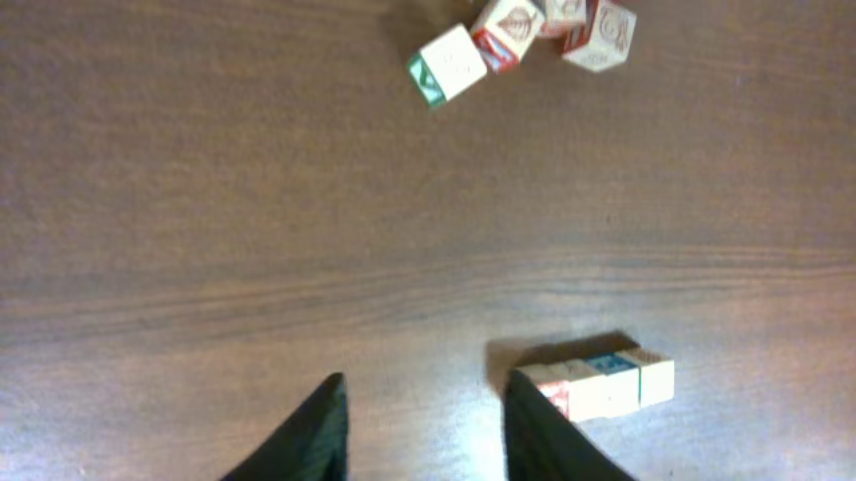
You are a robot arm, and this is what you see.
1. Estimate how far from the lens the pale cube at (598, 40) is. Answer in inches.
approx. 10.4 in
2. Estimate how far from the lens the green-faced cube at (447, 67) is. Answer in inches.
approx. 9.4 in
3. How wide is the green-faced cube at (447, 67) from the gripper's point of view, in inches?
approx. 1.5 in
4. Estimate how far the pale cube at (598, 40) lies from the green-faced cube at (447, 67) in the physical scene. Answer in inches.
approx. 4.0 in
